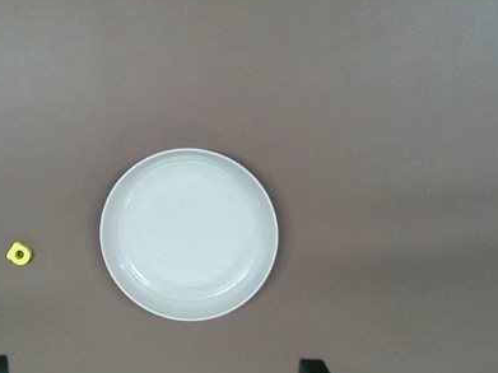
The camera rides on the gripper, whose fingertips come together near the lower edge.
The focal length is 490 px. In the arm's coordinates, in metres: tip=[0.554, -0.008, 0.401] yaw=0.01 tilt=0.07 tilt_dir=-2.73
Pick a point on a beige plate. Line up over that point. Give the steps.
Beige plate: pixel (187, 236)
Going straight down, the gripper lands at: (201, 192)
Offset right in the image ≈ -0.017 m
Offset up in the image ≈ -0.052 m
Image right, in the arm's axes = (cos(yaw), sin(yaw)) = (cos(0.01), sin(0.01)) = (1.000, 0.010)
Image up, in the arm's axes = (-sin(yaw), cos(yaw)) = (-0.010, 1.000)
Move = offset right × image right + offset up × image up = -0.017 × (1.000, 0.010) + (-0.052) × (-0.010, 1.000) = (-0.016, -0.052) m
New position = tip + move = (0.554, -0.008) + (-0.016, -0.052) = (0.538, -0.060) m
Distance to move = √((-0.016)² + (-0.052)²) = 0.054 m
Lined up before the move (within 0.02 m)? 0.054 ≥ 0.02, so no
